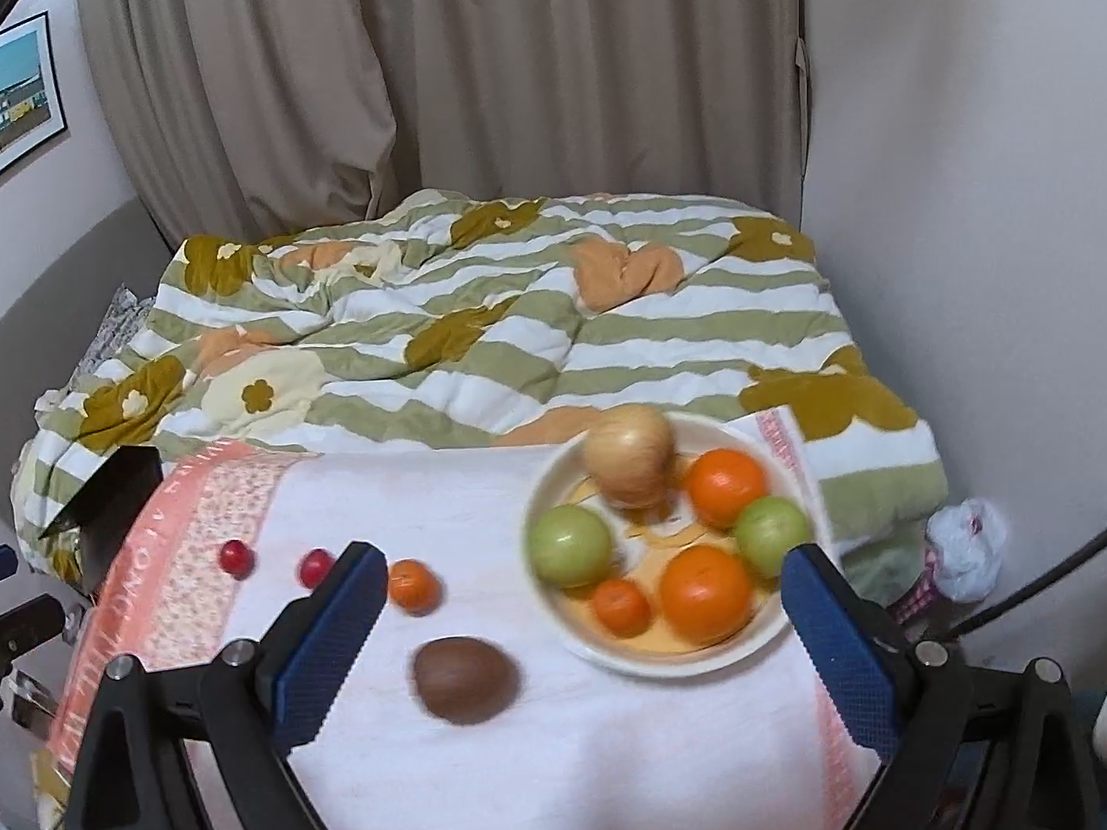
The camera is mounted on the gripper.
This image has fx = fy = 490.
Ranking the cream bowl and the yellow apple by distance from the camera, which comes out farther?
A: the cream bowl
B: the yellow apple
B
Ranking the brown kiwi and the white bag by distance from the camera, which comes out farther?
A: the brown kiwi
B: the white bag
B
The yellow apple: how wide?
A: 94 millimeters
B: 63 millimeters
B
